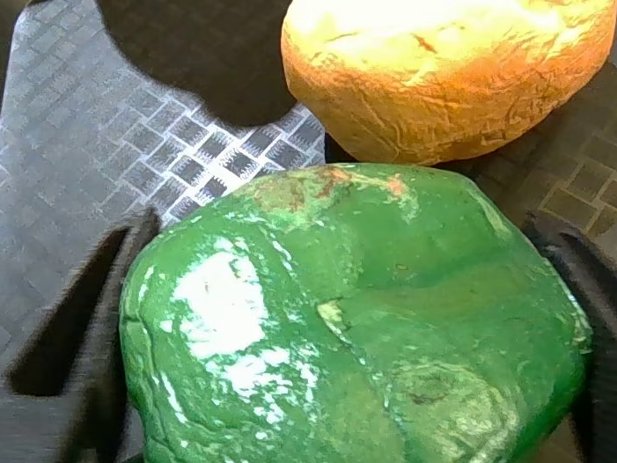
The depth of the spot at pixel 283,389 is 7.4 cm.
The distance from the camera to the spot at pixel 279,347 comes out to 7.7 cm.
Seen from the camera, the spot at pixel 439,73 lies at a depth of 12.7 cm.
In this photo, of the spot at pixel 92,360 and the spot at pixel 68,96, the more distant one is the spot at pixel 68,96.
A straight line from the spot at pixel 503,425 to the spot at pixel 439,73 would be 8.1 cm long.
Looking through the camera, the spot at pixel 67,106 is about 19.7 cm away.
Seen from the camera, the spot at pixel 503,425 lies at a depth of 7.4 cm.
